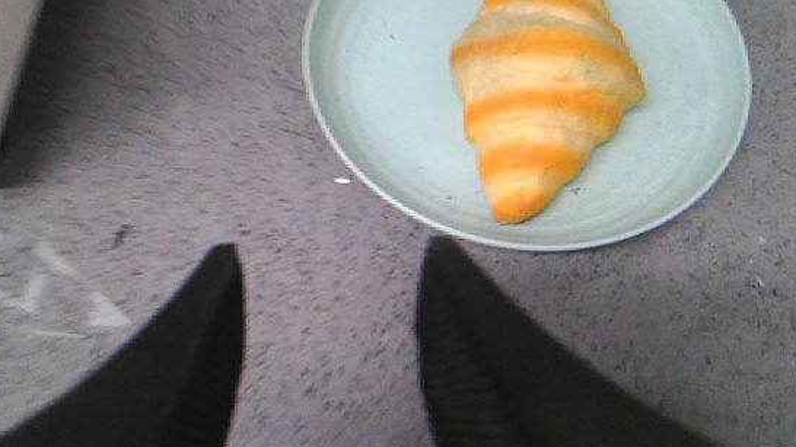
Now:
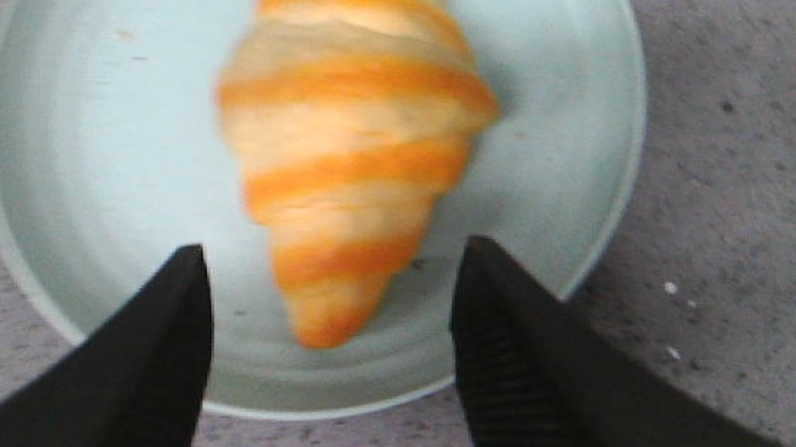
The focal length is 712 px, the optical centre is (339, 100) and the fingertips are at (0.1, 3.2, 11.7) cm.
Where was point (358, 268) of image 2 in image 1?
[544, 164]
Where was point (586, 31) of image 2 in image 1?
[710, 58]
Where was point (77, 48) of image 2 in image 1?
[354, 25]
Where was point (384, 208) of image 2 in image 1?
[565, 130]
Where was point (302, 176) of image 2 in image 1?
[513, 100]
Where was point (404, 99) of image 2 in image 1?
[586, 60]
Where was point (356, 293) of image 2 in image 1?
[540, 182]
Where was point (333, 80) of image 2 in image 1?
[539, 43]
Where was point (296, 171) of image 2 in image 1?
[509, 96]
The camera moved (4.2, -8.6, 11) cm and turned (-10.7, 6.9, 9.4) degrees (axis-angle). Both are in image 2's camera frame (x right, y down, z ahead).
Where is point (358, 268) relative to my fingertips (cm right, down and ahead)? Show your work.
In image 1: (544, 164)
Lens distortion: small
Corrected for the turn = (544, 164) rotated by (10.7, -6.9, -9.4) degrees = (451, 4)
Parallax in y = 4 − 268 = -264 px
Pixels from centre = 4 − 100 = -96 px
Depth = (focal length × move down − pixels from centre × move ahead) / parallax = (712 × (-8.6) − (-96) × 11) / (-264) = (-6123.2 − (-1056)) / (-264) = -5067.2 / (-264) = 19.2 cm
Right of the camera = (x − centre x) × depth / focal length = (358 − 339) × 19.2 / 712 = 0.5 cm
Down from the camera = (y − centre y) × depth / focal length = (268 − 100) × 19.2 / 712 = 4.5 cm
Offset = (right, down, depth) − fingertips = (0.5, 4.5, 19.2) − (0.1, 3.2, 11.7) = (0.4, 1.3, 7.5) cm
Would closing now pinch that exact spot? no
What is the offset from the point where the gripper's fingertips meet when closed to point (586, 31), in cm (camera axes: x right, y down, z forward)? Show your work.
In image 1: (710, 58)
Lens distortion: small
Corrected for the turn = (710, 58) rotated by (10.7, -6.9, -9.4) degrees = (596, -125)
Parallax in y = -125 − 31 = -156 px
Pixels from centre = -125 − 100 = -225 px
Depth = (focal length × move down − pixels from centre × move ahead) / parallax = (712 × (-8.6) − (-225) × 11) / (-156) = (-6123.2 − (-2475)) / (-156) = -3648.2 / (-156) = 23.4 cm
Right of the camera = (x − centre x) × depth / focal length = (586 − 339) × 23.4 / 712 = 8.1 cm
Down from the camera = (y − centre y) × depth / focal length = (31 − 100) × 23.4 / 712 = -2.3 cm
Offset = (right, down, depth) − fingertips = (8.1, -2.3, 23.4) − (0.1, 3.2, 11.7) = (8.0, -5.5, 11.7) cm
Would closing now pinch that exact spot? no
